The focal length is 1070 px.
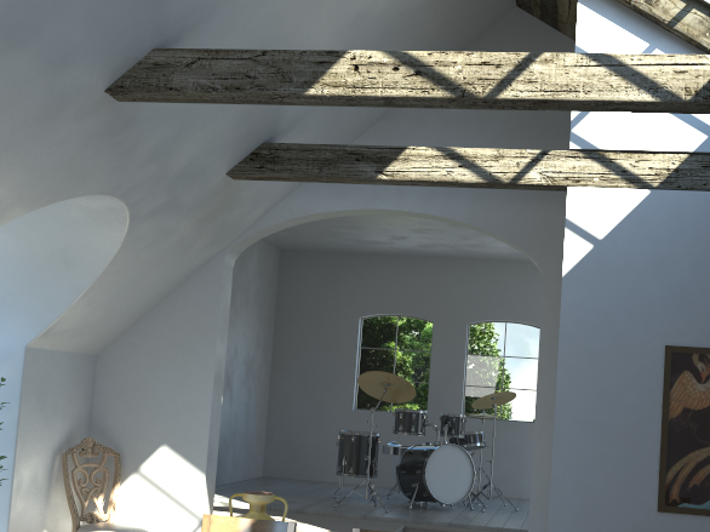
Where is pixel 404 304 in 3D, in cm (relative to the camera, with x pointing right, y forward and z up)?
(63, 1367, -50)

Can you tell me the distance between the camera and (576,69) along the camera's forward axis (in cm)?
513

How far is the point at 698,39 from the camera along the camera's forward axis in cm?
688

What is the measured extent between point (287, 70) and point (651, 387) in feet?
10.2

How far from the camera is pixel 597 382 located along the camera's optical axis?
682 cm

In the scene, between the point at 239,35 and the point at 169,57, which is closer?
the point at 169,57

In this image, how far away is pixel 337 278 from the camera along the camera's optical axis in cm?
1390

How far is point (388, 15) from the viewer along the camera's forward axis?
23.4 feet

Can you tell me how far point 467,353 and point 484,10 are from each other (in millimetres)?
6160

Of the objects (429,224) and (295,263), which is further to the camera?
(295,263)

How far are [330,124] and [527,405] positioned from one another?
6.39 m

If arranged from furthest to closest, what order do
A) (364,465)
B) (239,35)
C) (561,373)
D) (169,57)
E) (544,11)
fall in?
(364,465) > (544,11) > (561,373) > (239,35) > (169,57)

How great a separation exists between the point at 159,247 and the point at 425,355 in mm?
6364

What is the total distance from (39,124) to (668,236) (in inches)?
153

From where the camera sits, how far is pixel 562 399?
22.5 ft

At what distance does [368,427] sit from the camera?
13557 mm

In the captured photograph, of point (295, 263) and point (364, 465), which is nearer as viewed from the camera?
point (364, 465)

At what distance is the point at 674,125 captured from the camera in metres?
6.94

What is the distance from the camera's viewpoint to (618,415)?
6.77 meters

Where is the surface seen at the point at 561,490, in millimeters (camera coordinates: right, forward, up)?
(1319, 6781, -1431)

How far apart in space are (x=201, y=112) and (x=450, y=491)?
5846mm

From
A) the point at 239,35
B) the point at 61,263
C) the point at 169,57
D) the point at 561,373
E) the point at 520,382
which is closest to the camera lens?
the point at 169,57

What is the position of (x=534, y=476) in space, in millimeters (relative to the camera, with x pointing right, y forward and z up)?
(1364, 8059, -1598)
